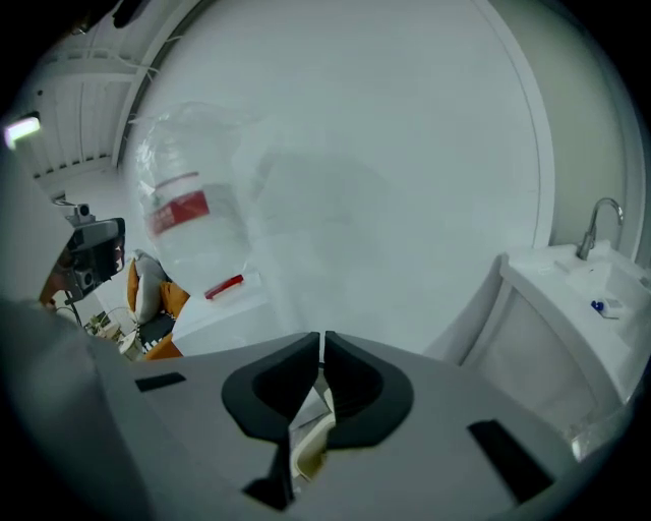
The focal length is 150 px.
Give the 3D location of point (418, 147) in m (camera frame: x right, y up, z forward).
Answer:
(0.245, 0.298, 0.325)

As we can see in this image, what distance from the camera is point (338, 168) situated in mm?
413

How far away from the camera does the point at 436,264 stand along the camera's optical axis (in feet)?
1.42

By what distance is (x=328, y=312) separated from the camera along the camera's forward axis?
0.65 m

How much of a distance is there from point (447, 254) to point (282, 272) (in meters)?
0.61

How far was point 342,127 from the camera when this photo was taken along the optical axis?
360 mm

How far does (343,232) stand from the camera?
0.49 meters

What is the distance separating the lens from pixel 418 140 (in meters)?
0.32

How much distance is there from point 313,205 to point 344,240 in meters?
0.15

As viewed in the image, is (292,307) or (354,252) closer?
(354,252)

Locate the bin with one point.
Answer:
(310, 440)

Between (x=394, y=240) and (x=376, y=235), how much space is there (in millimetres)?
56

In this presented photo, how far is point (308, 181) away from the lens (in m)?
0.45

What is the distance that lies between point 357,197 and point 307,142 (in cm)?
22.9

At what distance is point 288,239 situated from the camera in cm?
56.1

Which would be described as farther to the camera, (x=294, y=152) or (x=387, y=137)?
(x=294, y=152)

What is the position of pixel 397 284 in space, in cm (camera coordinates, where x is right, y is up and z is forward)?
(24.1, -9.3, 50.2)

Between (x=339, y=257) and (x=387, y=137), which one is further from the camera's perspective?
(x=339, y=257)
